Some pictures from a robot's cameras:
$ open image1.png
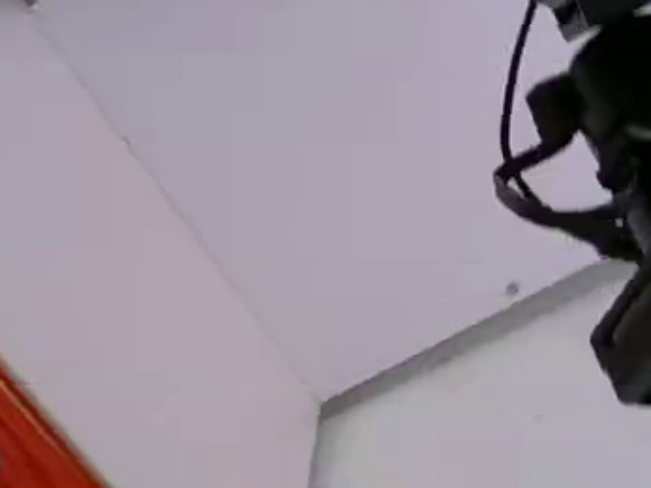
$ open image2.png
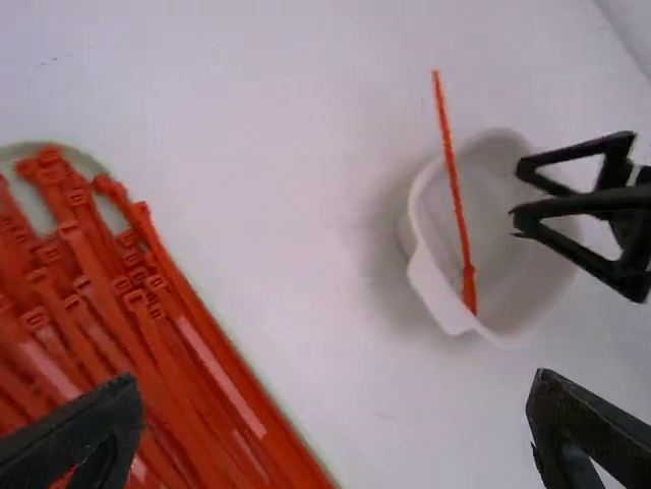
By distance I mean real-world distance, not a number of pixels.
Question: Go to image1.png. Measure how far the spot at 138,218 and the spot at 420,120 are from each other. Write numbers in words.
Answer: thirteen inches

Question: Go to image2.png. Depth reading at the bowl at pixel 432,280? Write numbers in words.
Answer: ten inches

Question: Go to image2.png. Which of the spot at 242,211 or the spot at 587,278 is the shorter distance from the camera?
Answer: the spot at 242,211

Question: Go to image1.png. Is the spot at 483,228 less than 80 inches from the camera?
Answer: yes

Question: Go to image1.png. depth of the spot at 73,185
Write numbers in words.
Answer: twenty-nine inches

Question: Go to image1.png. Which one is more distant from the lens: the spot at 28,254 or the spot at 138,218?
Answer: the spot at 138,218

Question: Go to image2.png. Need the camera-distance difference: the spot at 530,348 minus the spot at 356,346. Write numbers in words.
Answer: three inches

